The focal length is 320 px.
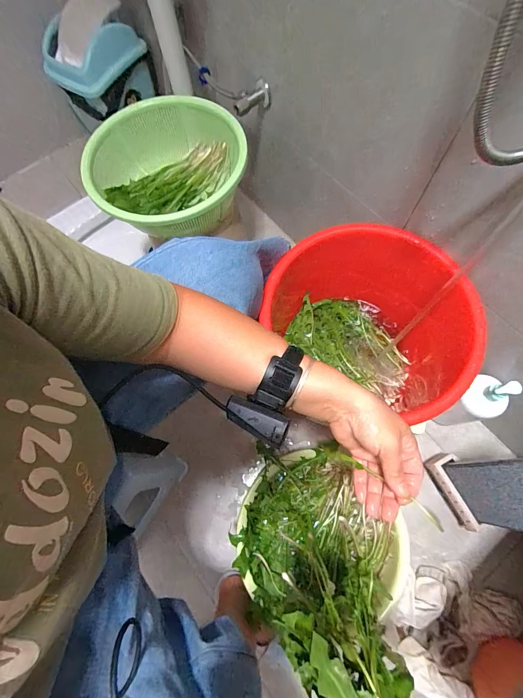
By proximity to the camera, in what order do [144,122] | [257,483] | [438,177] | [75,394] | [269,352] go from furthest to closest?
1. [144,122]
2. [257,483]
3. [438,177]
4. [269,352]
5. [75,394]

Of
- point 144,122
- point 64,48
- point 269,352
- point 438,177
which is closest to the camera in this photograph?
point 269,352

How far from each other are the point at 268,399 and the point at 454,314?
447 mm

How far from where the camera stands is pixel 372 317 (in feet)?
2.405

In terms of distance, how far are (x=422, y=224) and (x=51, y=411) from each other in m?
0.585

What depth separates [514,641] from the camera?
63.6cm

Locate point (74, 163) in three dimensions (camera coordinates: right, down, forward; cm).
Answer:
(-68.4, -67.9, 116.0)

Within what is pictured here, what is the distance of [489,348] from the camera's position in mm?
607

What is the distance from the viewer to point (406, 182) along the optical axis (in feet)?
1.705

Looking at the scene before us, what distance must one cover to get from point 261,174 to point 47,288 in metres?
0.823

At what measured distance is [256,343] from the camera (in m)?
0.334

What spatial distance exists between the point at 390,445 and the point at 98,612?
36.3 cm

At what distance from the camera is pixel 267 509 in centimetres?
64.9

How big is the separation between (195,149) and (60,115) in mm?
651

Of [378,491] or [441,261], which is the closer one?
[378,491]

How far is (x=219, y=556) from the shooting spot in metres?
0.695

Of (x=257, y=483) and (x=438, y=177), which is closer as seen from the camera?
(x=438, y=177)

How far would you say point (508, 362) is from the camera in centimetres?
59.4

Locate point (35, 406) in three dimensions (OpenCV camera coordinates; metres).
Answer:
(-0.160, 0.040, 0.224)

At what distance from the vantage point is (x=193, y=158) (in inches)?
29.69

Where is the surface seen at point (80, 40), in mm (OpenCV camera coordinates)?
(-478, -814, 837)

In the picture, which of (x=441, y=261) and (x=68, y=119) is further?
(x=68, y=119)

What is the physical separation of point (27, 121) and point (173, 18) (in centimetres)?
66.4
